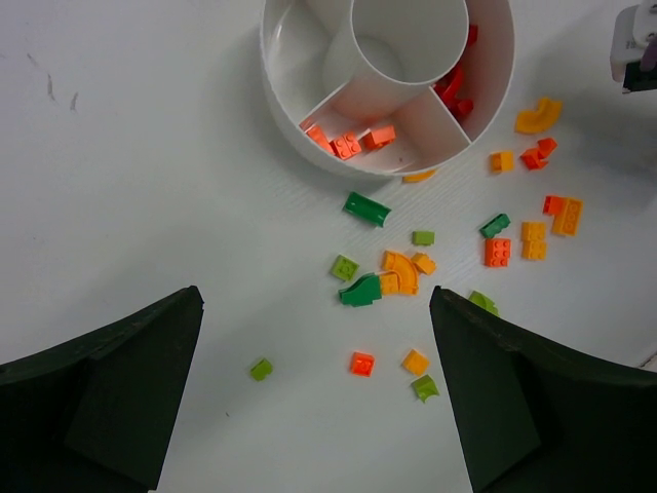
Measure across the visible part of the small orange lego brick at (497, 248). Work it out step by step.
Real span ≈ 2.5 cm
Endpoints: (497, 238), (497, 267)
Apparent span = 267 − 238 = 29 px
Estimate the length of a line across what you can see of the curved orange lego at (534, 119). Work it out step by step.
Real span ≈ 4.7 cm
Endpoints: (517, 131), (562, 102)
Apparent span = √((562 − 517)² + (131 − 102)²) = 54 px
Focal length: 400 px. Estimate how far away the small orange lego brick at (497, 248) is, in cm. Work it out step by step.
Depth = focal length × real span ÷ apparent span = 400 × 2.5 ÷ 29 = 34.5 cm
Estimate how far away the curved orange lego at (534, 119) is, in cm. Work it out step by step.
Depth = focal length × real span ÷ apparent span = 400 × 4.7 ÷ 54 = 34.8 cm
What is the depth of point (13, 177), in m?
0.281
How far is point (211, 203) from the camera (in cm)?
30.5
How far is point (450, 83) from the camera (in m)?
0.267
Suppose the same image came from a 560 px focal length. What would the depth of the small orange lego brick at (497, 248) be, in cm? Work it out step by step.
Depth = focal length × real span ÷ apparent span = 560 × 2.5 ÷ 29 = 48.3 cm
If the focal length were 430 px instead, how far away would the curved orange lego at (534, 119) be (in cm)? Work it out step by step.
Depth = focal length × real span ÷ apparent span = 430 × 4.7 ÷ 54 = 37.4 cm
